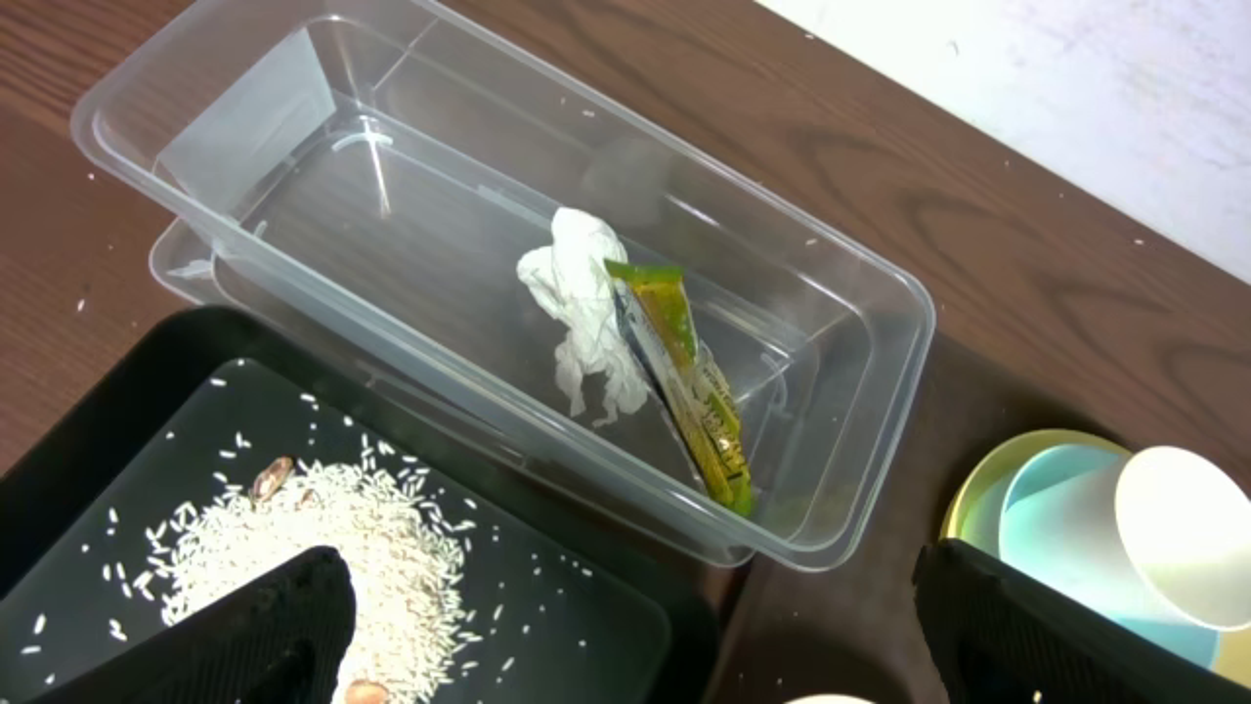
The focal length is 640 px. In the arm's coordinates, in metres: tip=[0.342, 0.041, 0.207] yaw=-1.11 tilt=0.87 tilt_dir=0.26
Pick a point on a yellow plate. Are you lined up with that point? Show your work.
Yellow plate: at (1009, 456)
Where the gripper would land if lowered straight down: (517, 601)
Gap right in the image ≈ 0.255 m
Gap up in the image ≈ 0.075 m
Image right, in the arm's axes = (cos(yaw), sin(yaw)) = (cos(-1.11), sin(-1.11)) = (0.445, -0.896)
Image up, in the arm's axes = (-sin(yaw), cos(yaw)) = (0.896, 0.445)
Move = gap right × image right + gap up × image up = 0.255 × (0.445, -0.896) + 0.075 × (0.896, 0.445) = (0.181, -0.195) m
New position = tip + move = (0.342, 0.041) + (0.181, -0.195) = (0.523, -0.154) m
Length of the move = √(0.181² + (-0.195)²) = 0.266 m
Lined up (within 0.02 m)? 0.266 ≥ 0.02, so no
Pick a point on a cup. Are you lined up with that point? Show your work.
Cup: at (1126, 536)
Where the gripper would land if lowered straight down: (517, 601)
Gap right in the image ≈ 0.237 m
Gap up in the image ≈ 0.025 m
Image right, in the arm's axes = (cos(yaw), sin(yaw)) = (cos(-1.11), sin(-1.11)) = (0.445, -0.896)
Image up, in the arm's axes = (-sin(yaw), cos(yaw)) = (0.896, 0.445)
Move = gap right × image right + gap up × image up = 0.237 × (0.445, -0.896) + 0.025 × (0.896, 0.445) = (0.128, -0.201) m
New position = tip + move = (0.342, 0.041) + (0.128, -0.201) = (0.470, -0.160) m
Length of the move = √(0.128² + (-0.201)²) = 0.238 m
Lined up (within 0.02 m)? 0.238 ≥ 0.02, so no
